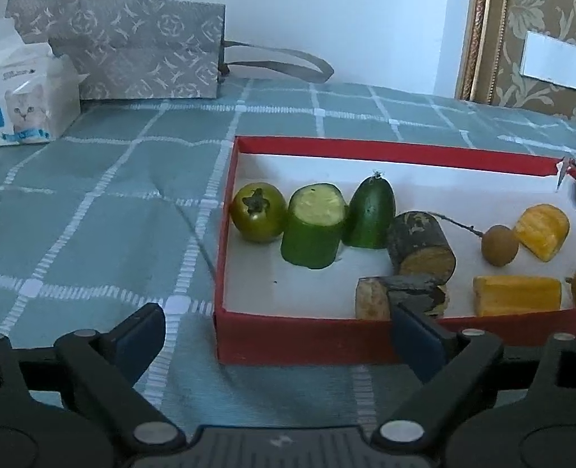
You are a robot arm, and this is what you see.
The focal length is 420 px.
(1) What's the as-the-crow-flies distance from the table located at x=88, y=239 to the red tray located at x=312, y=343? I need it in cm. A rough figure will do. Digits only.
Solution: 16
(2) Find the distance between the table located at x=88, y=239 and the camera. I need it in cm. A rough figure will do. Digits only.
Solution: 25
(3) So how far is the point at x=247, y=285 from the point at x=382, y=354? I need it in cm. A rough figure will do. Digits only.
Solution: 8
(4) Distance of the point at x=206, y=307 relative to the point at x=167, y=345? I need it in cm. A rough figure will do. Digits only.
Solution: 3
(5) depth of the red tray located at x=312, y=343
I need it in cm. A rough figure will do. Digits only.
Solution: 17
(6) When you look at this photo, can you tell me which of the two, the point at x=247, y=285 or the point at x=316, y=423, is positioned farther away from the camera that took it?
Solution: point at x=247, y=285
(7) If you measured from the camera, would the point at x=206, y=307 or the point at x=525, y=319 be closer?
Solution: point at x=525, y=319
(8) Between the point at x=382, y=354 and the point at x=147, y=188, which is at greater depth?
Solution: point at x=147, y=188
